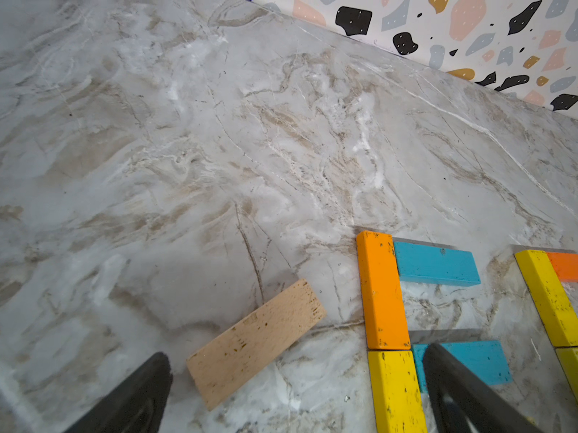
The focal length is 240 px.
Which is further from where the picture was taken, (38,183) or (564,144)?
(564,144)

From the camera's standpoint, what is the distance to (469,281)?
0.221 metres

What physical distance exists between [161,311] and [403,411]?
0.169 metres

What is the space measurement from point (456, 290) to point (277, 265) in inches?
6.93

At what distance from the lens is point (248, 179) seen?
0.214 metres

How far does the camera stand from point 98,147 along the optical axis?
18.7cm

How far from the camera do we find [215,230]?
0.186 metres

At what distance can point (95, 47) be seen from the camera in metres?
0.225

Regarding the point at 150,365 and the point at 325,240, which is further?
the point at 325,240

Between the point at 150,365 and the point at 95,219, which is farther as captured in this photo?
the point at 95,219

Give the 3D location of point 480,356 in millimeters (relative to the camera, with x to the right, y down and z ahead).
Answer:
(152, 104, 191)

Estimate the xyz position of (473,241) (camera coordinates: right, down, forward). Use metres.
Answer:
(0.201, 0.026, 0.266)

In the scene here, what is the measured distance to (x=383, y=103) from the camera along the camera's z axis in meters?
0.325

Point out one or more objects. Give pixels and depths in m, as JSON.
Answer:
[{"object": "pale wood plank", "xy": [256, 343], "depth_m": 0.149}]

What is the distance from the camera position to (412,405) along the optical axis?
0.523ft

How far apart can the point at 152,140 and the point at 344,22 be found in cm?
35.7

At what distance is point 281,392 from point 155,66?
0.282 meters

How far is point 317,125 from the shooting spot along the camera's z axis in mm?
269
